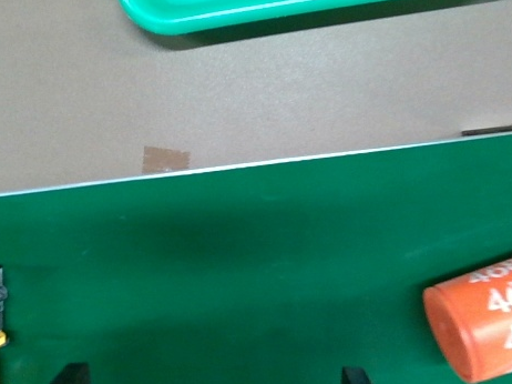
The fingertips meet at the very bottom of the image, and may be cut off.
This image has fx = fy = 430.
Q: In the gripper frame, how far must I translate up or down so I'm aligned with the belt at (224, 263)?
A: up: 34 mm
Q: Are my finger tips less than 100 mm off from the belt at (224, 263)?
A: yes
